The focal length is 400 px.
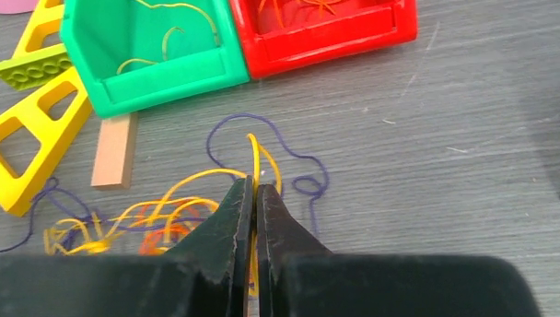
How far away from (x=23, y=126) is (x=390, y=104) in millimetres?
314

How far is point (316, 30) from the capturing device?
0.890 feet

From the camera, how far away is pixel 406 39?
276mm

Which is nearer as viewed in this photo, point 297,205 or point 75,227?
point 297,205

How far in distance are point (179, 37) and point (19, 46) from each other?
16.1 centimetres

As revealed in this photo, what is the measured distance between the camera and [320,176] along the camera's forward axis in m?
0.276

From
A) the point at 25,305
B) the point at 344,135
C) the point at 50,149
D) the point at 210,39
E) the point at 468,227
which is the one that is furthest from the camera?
the point at 210,39

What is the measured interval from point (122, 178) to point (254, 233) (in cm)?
21.4

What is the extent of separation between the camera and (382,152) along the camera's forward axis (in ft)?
0.900

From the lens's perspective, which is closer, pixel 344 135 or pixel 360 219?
pixel 360 219

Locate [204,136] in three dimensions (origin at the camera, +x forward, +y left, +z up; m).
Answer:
(0.305, 0.058, 0.017)

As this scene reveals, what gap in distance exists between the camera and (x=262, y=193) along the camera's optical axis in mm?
131

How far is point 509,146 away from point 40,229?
1.115 feet

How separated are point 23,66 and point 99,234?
178mm

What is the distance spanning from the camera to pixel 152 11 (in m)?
0.367

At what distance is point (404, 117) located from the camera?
28.1 cm

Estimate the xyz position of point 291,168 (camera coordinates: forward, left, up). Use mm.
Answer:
(282, -8, -7)

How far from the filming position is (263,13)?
0.340 metres

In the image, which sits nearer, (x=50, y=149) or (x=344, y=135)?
(x=344, y=135)

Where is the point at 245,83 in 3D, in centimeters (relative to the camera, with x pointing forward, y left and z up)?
(31.8, 2.8, 6.0)

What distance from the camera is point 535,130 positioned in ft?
0.858

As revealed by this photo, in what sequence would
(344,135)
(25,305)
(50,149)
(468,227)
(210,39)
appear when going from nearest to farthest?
(25,305)
(468,227)
(344,135)
(50,149)
(210,39)

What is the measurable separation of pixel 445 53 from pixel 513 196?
0.113 metres
